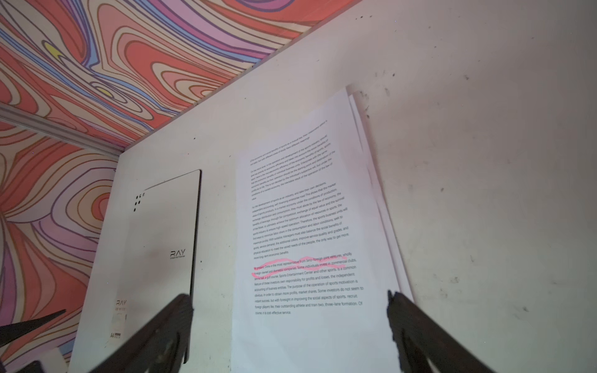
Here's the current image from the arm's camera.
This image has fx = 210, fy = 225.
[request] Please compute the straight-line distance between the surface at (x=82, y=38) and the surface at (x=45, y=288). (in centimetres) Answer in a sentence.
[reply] The straight-line distance between the surface at (x=82, y=38) and the surface at (x=45, y=288) is 62.0 cm.
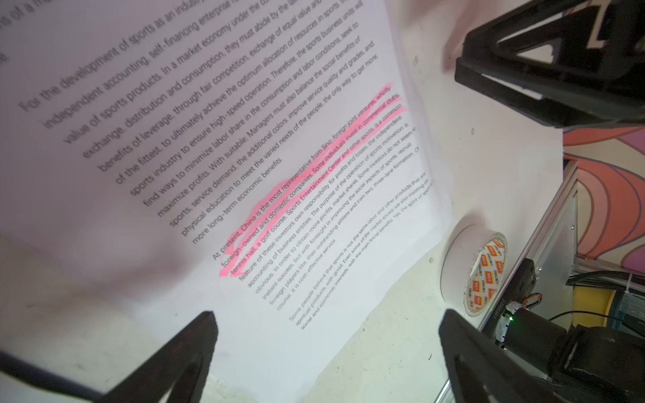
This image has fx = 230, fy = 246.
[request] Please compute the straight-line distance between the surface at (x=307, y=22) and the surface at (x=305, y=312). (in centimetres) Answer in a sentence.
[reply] The straight-line distance between the surface at (x=307, y=22) and the surface at (x=305, y=312) is 16.2 cm.
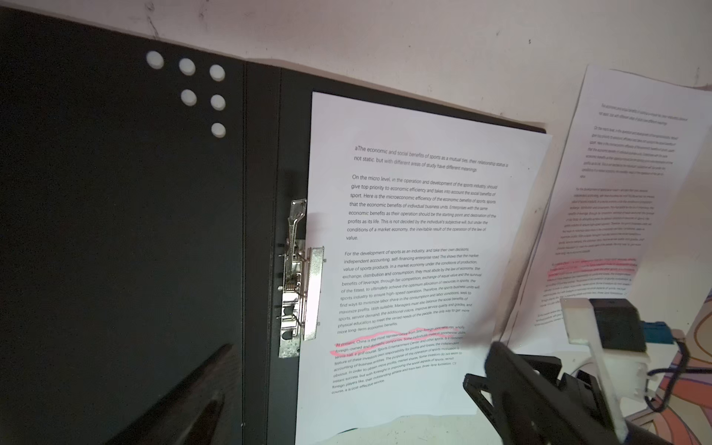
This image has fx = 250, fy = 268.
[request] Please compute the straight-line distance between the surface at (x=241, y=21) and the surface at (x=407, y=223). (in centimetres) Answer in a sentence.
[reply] The straight-line distance between the surface at (x=241, y=21) and the surface at (x=407, y=223) is 16.7 cm.
